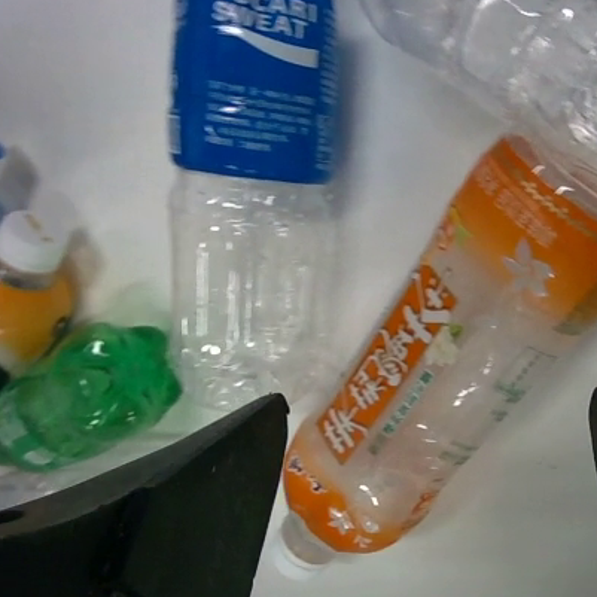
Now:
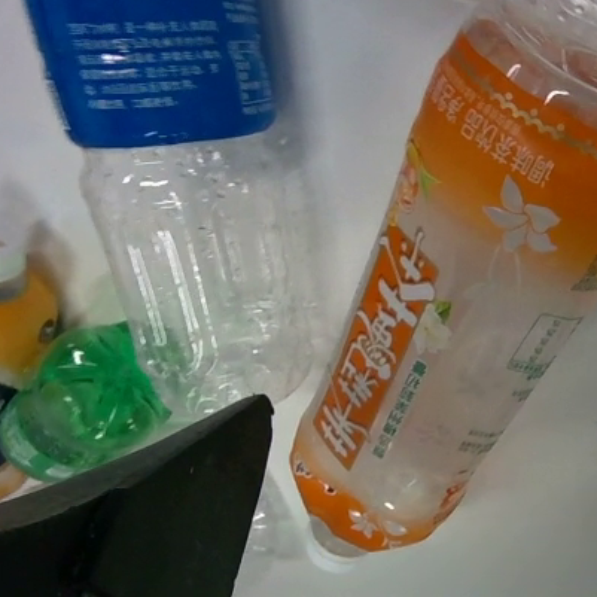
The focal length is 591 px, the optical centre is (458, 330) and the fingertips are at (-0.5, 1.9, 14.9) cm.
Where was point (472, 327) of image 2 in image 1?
[474, 348]
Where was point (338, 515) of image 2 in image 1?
[318, 512]
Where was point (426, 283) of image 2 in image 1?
[445, 310]
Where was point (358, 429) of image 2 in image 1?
[359, 429]
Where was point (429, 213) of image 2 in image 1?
[458, 257]
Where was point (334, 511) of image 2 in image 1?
[314, 508]
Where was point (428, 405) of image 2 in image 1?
[425, 410]
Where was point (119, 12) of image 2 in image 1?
[248, 79]
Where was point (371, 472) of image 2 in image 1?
[362, 469]
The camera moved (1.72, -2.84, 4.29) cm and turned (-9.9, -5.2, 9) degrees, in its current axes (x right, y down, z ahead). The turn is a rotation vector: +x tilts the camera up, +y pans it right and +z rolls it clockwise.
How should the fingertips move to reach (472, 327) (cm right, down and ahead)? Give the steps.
Match in image 1: (474, 348)
Lens distortion: small
With the camera's turn undone = (474, 348) rotated by (9.9, 5.2, -9) degrees = (523, 238)
Shift in y = 238 - 327 = -89 px
Pixels from centre = 238 - 330 = -92 px
Depth = (focal length · move down - pixels from centre · move ahead) / shift = (591 · (-2.84) - (-92) · 4.29) / (-89) = (-1678.44 - (-394.68)) / (-89) = -1283.76 / (-89) = 14.4 cm
Right of the camera = (x - centre x) · depth / focal length = (472 - 458) · 14.4 / 591 = 0.3 cm
Down from the camera = (y - centre y) · depth / focal length = (327 - 330) · 14.4 / 591 = -0.1 cm
Offset = (right, down, depth) - fingertips = (0.3, -0.1, 14.4) - (-0.5, 1.9, 14.9) = (0.8, -2.0, -0.5) cm
Is that point where the fingertips would close? maybe
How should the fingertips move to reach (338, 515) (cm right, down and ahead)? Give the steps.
Match in image 1: (318, 512)
Lens distortion: small
With the camera's turn undone = (318, 512) rotated by (9.9, 5.2, -9) degrees = (398, 418)
Shift in y = 418 - 515 = -97 px
Pixels from centre = 418 - 330 = 88 px
Depth = (focal length · move down - pixels from centre · move ahead) / shift = (591 · (-2.84) - 88 · 4.29) / (-97) = (-1678.44 - 377.52) / (-97) = -2055.96 / (-97) = 21.2 cm
Right of the camera = (x - centre x) · depth / focal length = (338 - 458) · 21.2 / 591 = -4.3 cm
Down from the camera = (y - centre y) · depth / focal length = (515 - 330) · 21.2 / 591 = 6.6 cm
Offset = (right, down, depth) - fingertips = (-4.3, 6.6, 21.2) - (-0.5, 1.9, 14.9) = (-3.8, 4.7, 6.3) cm
Is that point where the fingertips would close? no
